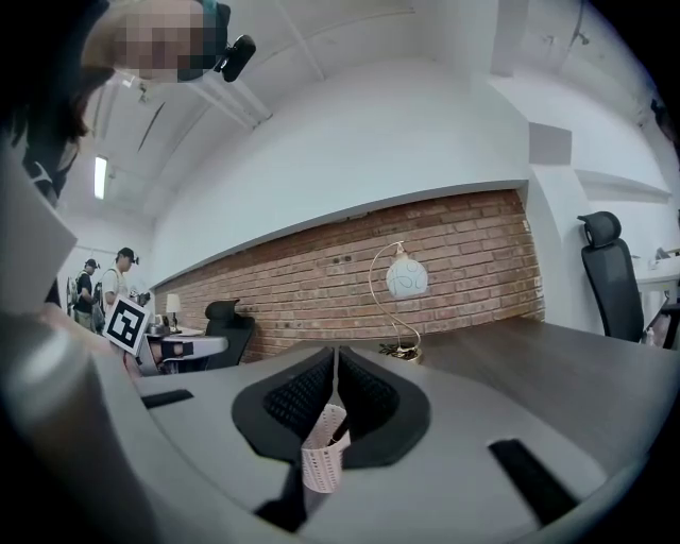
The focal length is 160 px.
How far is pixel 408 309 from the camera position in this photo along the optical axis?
2.454ft

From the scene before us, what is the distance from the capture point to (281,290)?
1.03 m

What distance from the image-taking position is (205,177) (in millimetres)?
1501

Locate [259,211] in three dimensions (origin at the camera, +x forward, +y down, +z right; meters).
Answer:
(1.007, -0.391, -0.553)

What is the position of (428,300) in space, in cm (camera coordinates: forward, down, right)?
(72.0, 15.6, 43.6)

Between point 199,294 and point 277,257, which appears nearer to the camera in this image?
point 277,257

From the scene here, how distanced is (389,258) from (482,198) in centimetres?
64.3

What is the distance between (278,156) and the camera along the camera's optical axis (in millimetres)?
1030

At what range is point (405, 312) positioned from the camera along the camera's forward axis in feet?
2.46

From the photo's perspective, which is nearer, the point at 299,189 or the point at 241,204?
the point at 299,189

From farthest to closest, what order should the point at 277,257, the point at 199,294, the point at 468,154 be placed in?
the point at 199,294 > the point at 277,257 > the point at 468,154

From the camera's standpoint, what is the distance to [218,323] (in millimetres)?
1029

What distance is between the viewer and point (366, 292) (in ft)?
2.73

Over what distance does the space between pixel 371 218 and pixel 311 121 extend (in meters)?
0.95

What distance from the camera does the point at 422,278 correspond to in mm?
448

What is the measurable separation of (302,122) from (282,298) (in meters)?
1.38

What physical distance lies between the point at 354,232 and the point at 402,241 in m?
0.27
